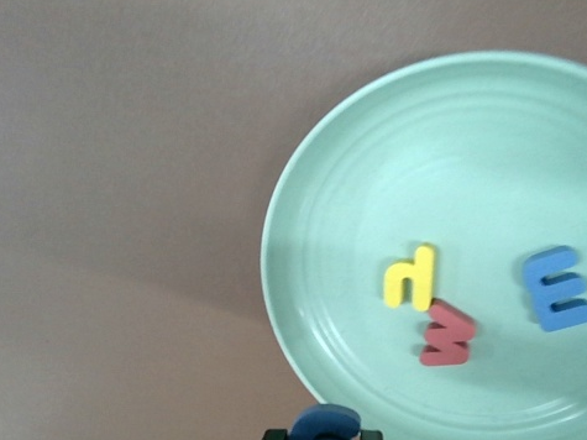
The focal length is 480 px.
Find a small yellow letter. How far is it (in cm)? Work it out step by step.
Position in the image: (408, 275)
Edges: (383, 275), (434, 278)
Size in the image = √((434 − 383)² + (278 − 275)²) = 51 px
True size ≈ 2.5 cm
Depth = focal length × true size ÷ size in the image = 480 × 2.5 ÷ 51 = 23.5 cm
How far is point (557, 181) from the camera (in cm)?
20.2
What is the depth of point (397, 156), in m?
0.217
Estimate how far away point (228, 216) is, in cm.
26.0
